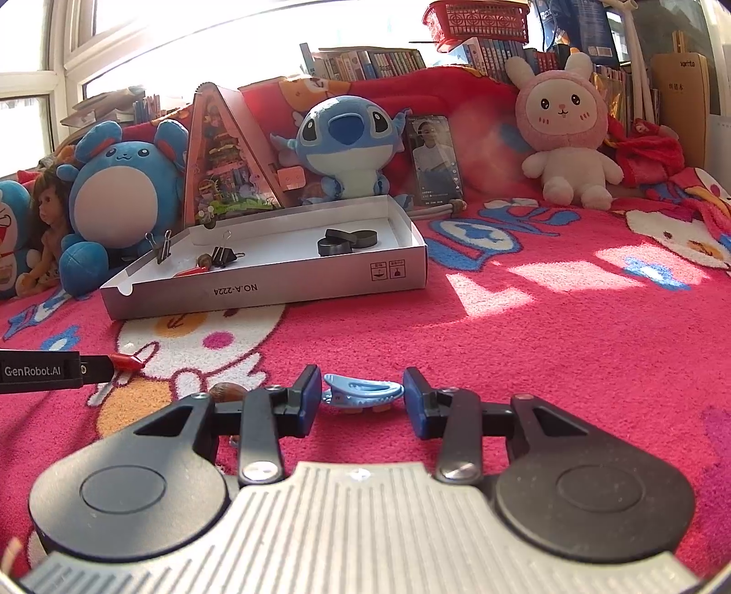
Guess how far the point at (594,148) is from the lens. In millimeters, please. 427mm
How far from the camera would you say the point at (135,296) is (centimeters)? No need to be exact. 26cm
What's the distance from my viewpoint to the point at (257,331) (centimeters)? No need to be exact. 23cm
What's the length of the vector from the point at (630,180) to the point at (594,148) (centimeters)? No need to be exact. 9cm
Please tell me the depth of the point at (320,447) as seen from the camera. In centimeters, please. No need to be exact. 14cm
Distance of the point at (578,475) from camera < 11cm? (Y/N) Y
